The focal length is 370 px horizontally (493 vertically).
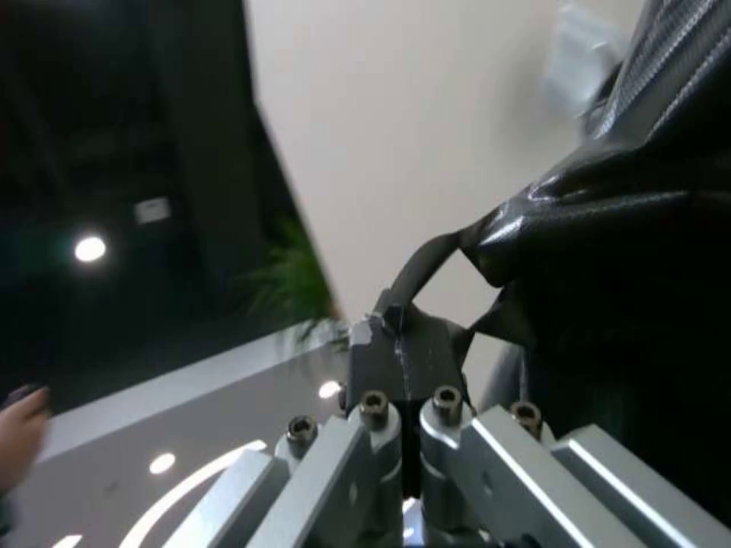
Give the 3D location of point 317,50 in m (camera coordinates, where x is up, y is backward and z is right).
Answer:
(0.270, -0.598, -0.077)

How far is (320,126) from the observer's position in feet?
2.168

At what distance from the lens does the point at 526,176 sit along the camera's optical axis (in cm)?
27.8

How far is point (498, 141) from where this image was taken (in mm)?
294

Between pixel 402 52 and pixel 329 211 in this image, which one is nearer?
pixel 402 52

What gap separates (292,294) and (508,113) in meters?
1.130

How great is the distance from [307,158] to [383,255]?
31.3 centimetres

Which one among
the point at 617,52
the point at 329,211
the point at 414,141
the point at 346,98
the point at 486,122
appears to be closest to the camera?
the point at 617,52

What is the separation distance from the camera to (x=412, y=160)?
416mm

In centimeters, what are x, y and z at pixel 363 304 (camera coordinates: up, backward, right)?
(-4.2, -67.1, -0.3)

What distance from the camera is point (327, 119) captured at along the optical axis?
62.5 centimetres

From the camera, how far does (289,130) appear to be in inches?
33.01

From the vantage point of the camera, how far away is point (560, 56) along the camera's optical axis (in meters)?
0.230

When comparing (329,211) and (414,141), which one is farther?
(329,211)

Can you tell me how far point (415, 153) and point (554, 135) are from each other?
0.180 meters

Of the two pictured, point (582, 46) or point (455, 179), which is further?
point (455, 179)

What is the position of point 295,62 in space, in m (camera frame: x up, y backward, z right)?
(0.300, -0.703, -0.131)

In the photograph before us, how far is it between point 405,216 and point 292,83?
0.420m

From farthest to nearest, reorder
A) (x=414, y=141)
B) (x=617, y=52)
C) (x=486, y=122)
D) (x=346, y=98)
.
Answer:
1. (x=346, y=98)
2. (x=414, y=141)
3. (x=486, y=122)
4. (x=617, y=52)

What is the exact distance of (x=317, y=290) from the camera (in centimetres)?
131.1

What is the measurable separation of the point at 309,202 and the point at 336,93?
28.2 cm

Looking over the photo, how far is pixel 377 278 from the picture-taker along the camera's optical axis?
581 mm

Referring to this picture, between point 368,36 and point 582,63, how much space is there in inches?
11.27
